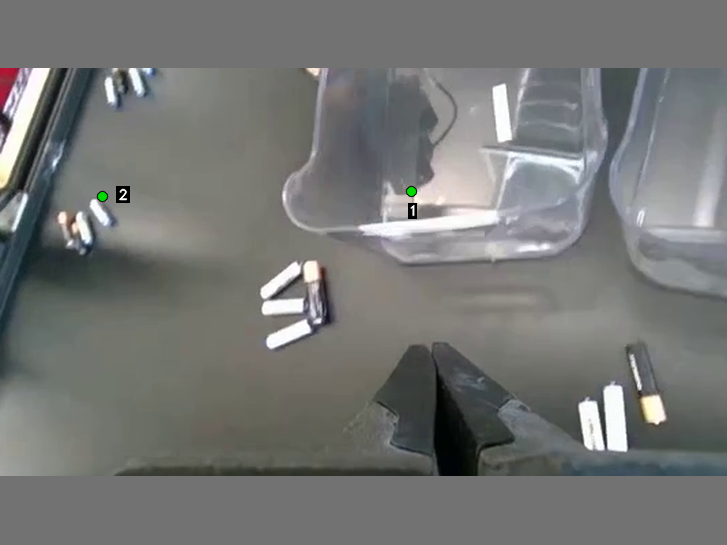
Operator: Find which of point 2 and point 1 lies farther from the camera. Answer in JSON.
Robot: {"estimate": "point 2"}
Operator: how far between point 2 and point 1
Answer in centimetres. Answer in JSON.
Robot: {"estimate_cm": 40.6}
